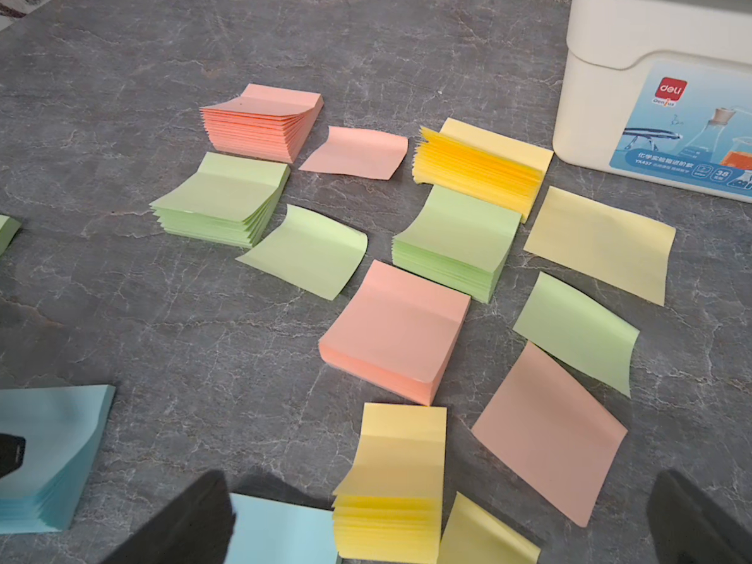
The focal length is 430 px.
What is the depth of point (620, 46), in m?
0.270
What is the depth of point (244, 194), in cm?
36.8
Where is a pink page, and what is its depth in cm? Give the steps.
Location: (547, 427)
Edges: (521, 477), (590, 395)
Apparent size = sqrt((590 - 521)**2 + (477 - 395)**2) = 107 px
Real size ~ 6.5 cm
Depth = focal length * real size / apparent size = 430 * 6.5 / 107 = 26.1 cm
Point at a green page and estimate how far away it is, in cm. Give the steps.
Location: (564, 322)
Edges: (567, 363), (599, 305)
Apparent size = sqrt((599 - 567)**2 + (363 - 305)**2) = 66 px
Real size ~ 4.7 cm
Depth = focal length * real size / apparent size = 430 * 4.7 / 66 = 30.6 cm
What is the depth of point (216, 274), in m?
0.340
